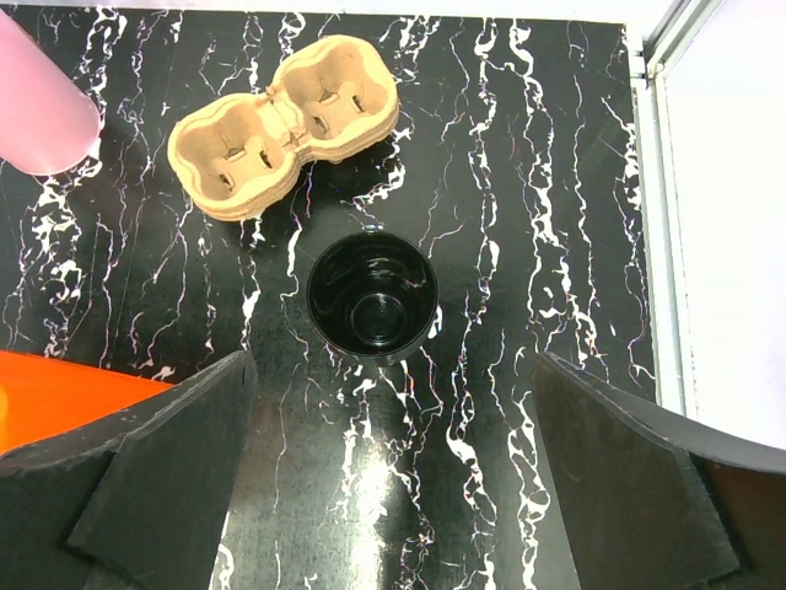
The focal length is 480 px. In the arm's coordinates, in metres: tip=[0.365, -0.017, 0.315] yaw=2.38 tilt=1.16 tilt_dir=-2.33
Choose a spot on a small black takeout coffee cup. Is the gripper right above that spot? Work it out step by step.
Small black takeout coffee cup: at (372, 283)
Where the gripper would land: (400, 416)
Gap right in the picture ≈ -0.021 m
Gap up in the picture ≈ 0.103 m
Picture right, in the arm's axes = (cos(yaw), sin(yaw)) = (cos(2.38), sin(2.38)) = (-0.724, 0.690)
Picture up, in the arm's axes = (-sin(yaw), cos(yaw)) = (-0.690, -0.724)
Move = gap right * picture right + gap up * picture up = -0.021 * (-0.724, 0.690) + 0.103 * (-0.690, -0.724) = (-0.056, -0.089) m
Goal = tip + move = (0.365, -0.017) + (-0.056, -0.089) = (0.309, -0.106) m
Length of the move = sqrt((-0.056)^2 + (-0.089)^2) = 0.105 m
Lined up (within 0.02 m)? 0.105 >= 0.02, so no
